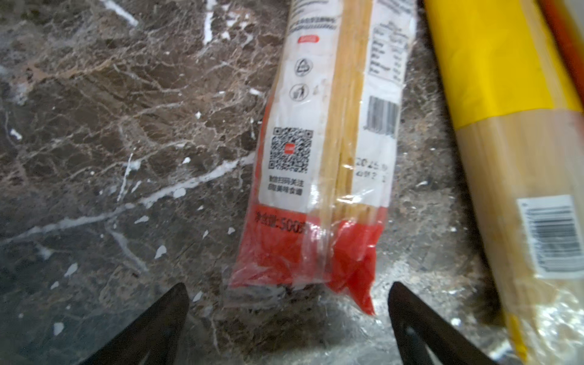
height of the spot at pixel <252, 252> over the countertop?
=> about 20 mm
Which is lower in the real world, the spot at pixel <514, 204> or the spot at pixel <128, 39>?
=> the spot at pixel <128, 39>
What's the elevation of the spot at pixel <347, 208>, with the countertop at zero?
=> about 28 mm
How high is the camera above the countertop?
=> about 137 mm
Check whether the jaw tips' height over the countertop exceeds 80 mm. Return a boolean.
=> false
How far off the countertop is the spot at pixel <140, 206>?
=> about 0 mm
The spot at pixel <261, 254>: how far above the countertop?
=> about 23 mm
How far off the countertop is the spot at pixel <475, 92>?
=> about 22 mm
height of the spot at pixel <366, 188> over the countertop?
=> about 27 mm
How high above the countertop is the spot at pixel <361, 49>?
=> about 31 mm
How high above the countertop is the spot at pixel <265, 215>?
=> about 23 mm
